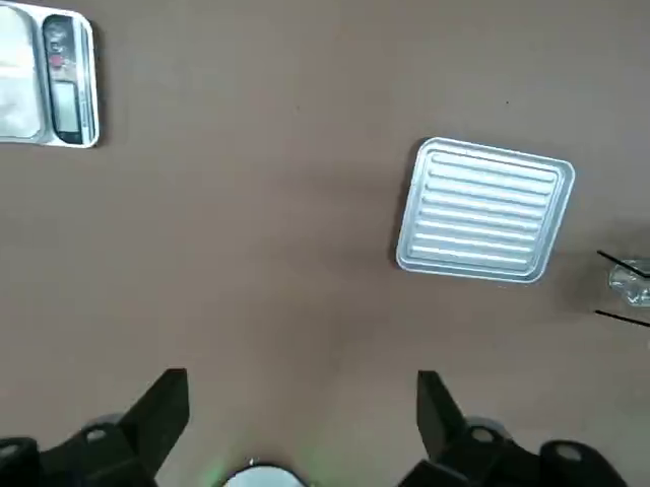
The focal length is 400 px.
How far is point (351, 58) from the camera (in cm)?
51.1
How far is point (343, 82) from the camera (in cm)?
51.9
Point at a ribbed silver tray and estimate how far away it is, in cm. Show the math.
Pixel: (483, 212)
Opposite edges: (473, 276), (498, 148)
Size in pixels = sqrt((498 - 473)**2 + (276 - 148)**2) = 130 px
True size ~ 19.8 cm
Distance from the camera = focal length * true size / size in pixels = 400 * 19.8 / 130 = 60.9 cm
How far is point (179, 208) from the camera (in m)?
0.54
